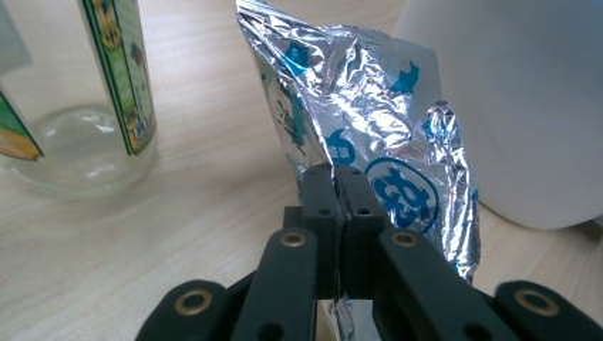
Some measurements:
Of the pair the point at (26, 317) and the point at (50, 195), the one farther out is the point at (50, 195).
From where the picture was taken, the wrapper at pixel (370, 134) is about 11.9cm away.
The camera is separated from the point at (534, 93) by 15.1cm.
Measured point to point, the point at (576, 145) and the wrapper at pixel (370, 134) are 11.4cm apart.
The camera sees the point at (248, 215) at a depth of 15.6cm.
As for the point at (233, 147) and the point at (100, 22), the farther away is the point at (233, 147).
From the lens, the point at (576, 145) is about 15.1cm away.
The straight-line distance between the point at (534, 93) and the point at (233, 147) is 15.8cm.
